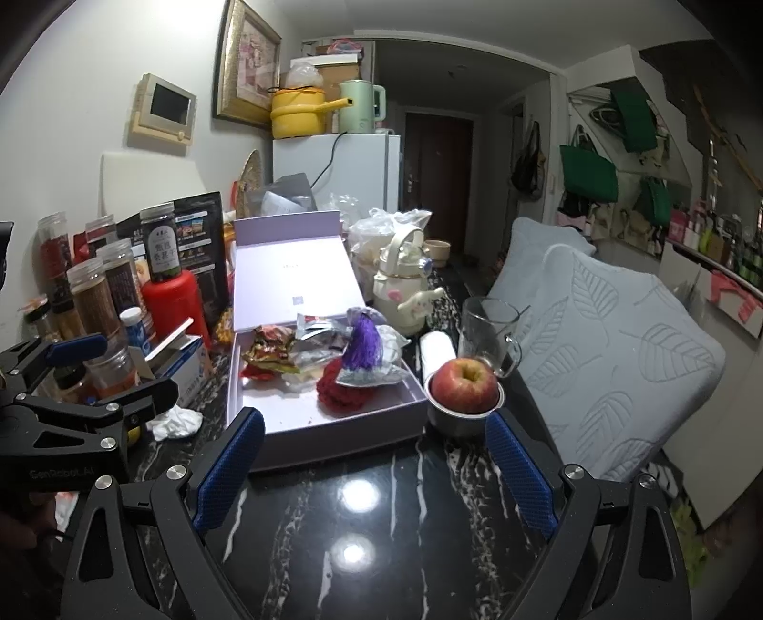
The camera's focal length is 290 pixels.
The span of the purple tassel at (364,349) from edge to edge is 4 centimeters.
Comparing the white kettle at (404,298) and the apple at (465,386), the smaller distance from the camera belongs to the apple.
